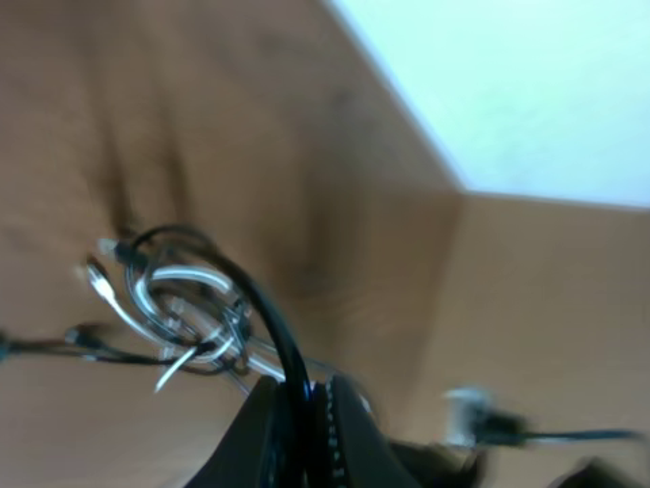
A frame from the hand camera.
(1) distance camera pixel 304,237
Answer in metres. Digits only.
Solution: 0.552
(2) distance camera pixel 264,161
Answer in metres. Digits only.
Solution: 0.468
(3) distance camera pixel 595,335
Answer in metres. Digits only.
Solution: 0.828
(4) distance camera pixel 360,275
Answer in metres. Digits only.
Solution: 0.698
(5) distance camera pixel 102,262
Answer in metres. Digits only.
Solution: 0.333
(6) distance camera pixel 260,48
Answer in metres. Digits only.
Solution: 0.433
